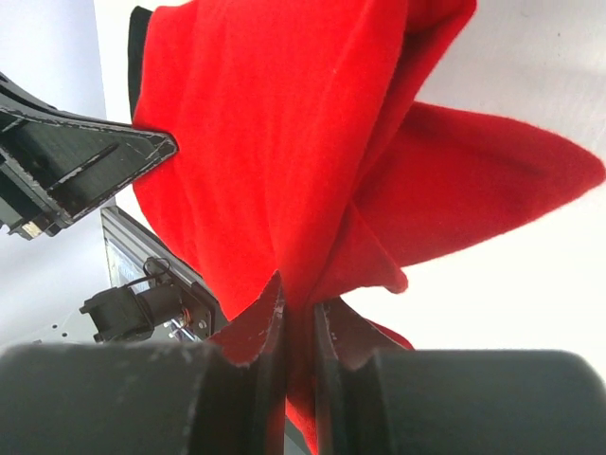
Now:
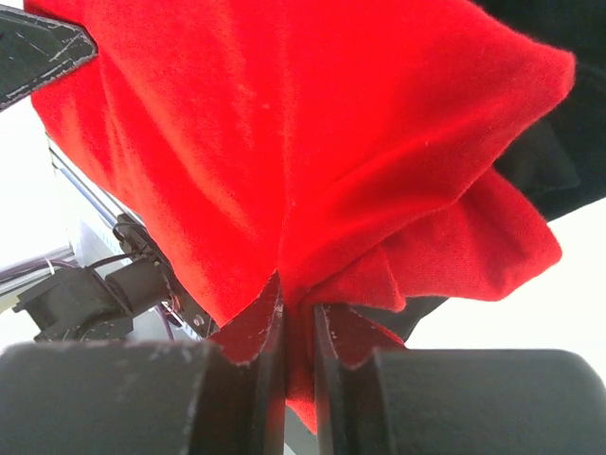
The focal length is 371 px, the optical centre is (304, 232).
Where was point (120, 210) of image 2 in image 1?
[148, 256]
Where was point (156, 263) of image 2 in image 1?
[172, 285]
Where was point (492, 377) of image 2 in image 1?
on the gripper
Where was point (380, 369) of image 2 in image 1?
on the gripper
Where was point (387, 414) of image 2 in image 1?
on the gripper
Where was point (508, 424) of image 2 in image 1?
on the gripper
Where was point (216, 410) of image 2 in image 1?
on the gripper
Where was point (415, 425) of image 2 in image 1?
on the gripper
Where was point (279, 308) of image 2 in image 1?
on the gripper
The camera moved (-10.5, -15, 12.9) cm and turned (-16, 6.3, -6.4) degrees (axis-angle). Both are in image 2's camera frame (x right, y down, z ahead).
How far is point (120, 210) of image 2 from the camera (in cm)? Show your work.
Match in image 1: (148, 256)
Lens distortion: small
With the camera's turn undone = (148, 256) rotated by (16, -6.3, 6.4) degrees = (96, 128)
Shift in y = 128 - 210 = -82 px
Pixels from centre = 128 - 232 = -104 px
Depth = (focal length * move down - pixels from centre * move ahead) / shift = (371 * (-15) - (-104) * 12.9) / (-82) = (-5565 - (-1341.6)) / (-82) = -4223.4 / (-82) = 51.5 cm
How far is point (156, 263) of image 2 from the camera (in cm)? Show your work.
Match in image 1: (172, 285)
Lens distortion: small
With the camera's turn undone = (172, 285) rotated by (16, -6.3, 6.4) degrees = (124, 163)
Shift in y = 163 - 263 = -100 px
Pixels from centre = 163 - 232 = -69 px
Depth = (focal length * move down - pixels from centre * move ahead) / shift = (371 * (-15) - (-69) * 12.9) / (-100) = (-5565 - (-890.1)) / (-100) = -4674.9 / (-100) = 46.7 cm
